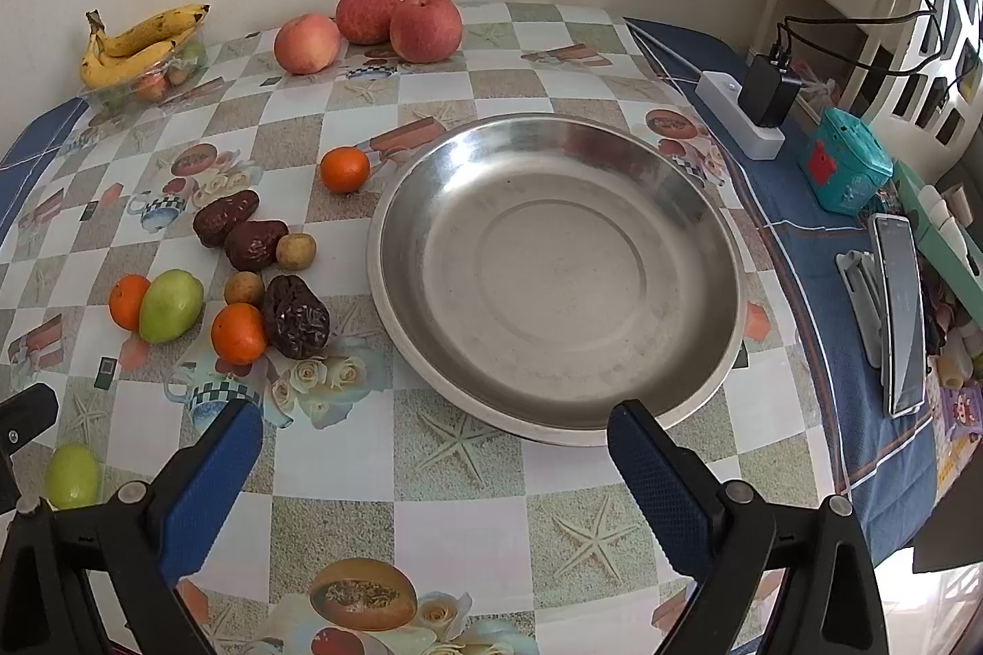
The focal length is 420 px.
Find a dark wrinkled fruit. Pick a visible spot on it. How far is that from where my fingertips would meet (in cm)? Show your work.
Where the fingertips would meet: at (435, 400), depth ≈ 12.9 cm
Dark wrinkled fruit: at (298, 321), depth ≈ 21.0 cm
Forward = object depth - fingertip depth = 21.0 - 12.9 = 8.1 cm
Right of the fingertips ≈ -7.0 cm
Down from the fingertips ≈ -1.7 cm
Straight-line distance = √(forward² + right² + down²) = √(8.1² + (-7.0)² + (-1.7)²) = 10.8 cm
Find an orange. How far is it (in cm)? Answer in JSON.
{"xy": [126, 293], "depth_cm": 22.8}
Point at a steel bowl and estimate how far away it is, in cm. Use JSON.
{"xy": [554, 274], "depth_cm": 25.3}
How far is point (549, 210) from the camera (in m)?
0.279
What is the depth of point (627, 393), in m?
0.209
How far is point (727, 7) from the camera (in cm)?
41.2
